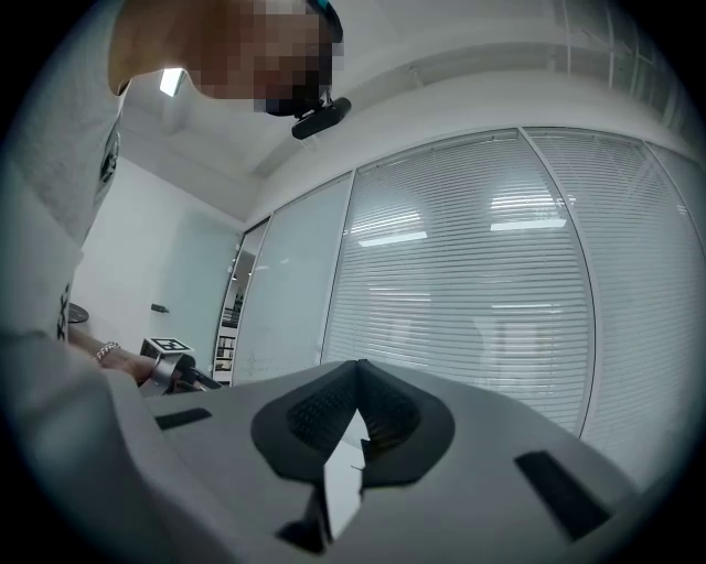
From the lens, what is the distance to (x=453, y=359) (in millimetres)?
470

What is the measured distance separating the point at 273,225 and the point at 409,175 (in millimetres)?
1340

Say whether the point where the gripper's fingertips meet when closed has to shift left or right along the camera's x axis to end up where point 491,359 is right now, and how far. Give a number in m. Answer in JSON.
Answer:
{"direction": "right", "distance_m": 0.436}

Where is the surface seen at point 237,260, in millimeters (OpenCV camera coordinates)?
(-1617, -273, 2030)

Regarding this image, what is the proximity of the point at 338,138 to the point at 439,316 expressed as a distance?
192.9 centimetres

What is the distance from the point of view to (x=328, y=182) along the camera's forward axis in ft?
3.96

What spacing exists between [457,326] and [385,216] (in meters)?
0.61

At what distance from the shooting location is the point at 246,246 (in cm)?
205.4

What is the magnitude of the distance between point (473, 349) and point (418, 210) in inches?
24.49

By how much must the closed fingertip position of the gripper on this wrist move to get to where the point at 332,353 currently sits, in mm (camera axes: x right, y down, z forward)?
(-94, 284, 624)

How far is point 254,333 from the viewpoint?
114.7cm

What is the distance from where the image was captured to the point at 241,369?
114.1 centimetres

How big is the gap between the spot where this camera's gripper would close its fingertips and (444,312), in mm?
543

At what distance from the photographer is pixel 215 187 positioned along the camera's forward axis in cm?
183.4

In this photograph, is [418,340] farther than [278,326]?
No

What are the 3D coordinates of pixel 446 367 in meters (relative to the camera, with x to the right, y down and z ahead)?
(0.303, 0.289, 0.475)

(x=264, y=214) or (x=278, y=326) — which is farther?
(x=264, y=214)

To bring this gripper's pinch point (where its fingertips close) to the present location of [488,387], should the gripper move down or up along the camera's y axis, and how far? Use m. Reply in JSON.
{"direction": "down", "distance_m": 0.281}

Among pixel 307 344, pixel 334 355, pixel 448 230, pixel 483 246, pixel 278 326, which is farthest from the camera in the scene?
pixel 278 326

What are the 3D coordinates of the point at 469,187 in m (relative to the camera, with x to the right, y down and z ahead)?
(0.523, -0.422, 0.614)

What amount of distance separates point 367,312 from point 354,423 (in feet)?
1.56

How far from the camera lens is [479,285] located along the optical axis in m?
0.50

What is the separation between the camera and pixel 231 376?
1207mm

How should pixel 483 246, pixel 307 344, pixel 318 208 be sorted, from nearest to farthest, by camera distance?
1. pixel 483 246
2. pixel 307 344
3. pixel 318 208

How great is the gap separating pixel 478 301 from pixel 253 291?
1.56 metres

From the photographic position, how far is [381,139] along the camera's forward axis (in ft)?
3.44
